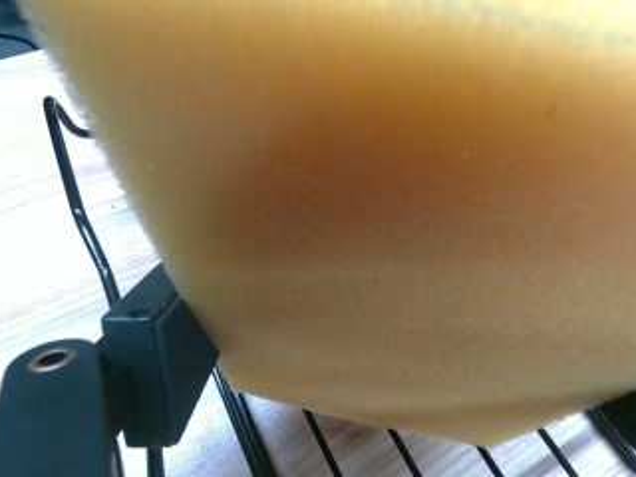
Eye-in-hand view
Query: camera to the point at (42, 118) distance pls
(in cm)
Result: Roughly 22.0 centimetres
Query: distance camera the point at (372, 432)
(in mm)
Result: Roughly 143 millimetres
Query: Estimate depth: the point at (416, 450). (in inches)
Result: Roughly 5.5 inches
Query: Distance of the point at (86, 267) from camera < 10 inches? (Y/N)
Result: Y
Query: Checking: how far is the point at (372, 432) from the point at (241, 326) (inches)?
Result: Roughly 3.8 inches
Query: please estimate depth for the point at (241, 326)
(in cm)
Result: Roughly 6.9 centimetres
